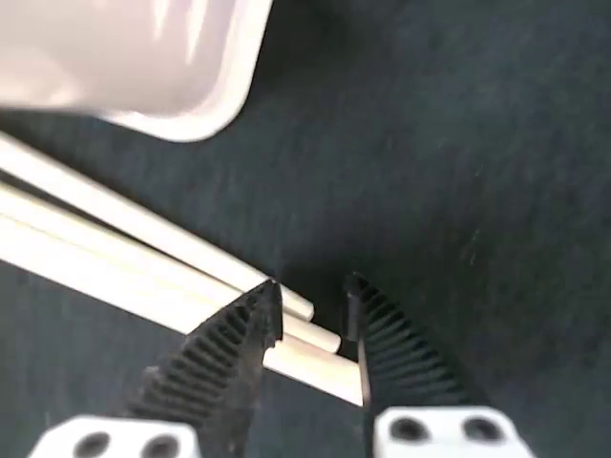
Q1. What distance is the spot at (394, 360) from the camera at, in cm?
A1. About 9.3cm from the camera.

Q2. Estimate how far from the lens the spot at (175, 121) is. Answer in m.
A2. The spot at (175, 121) sits about 0.117m away.

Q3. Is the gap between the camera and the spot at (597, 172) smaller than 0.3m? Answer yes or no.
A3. Yes

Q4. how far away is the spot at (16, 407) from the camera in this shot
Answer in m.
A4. Somewhere near 0.136m.

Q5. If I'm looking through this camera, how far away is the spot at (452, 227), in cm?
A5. 12.4cm from the camera.

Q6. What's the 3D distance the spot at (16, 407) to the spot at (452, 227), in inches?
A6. Close to 5.7in.

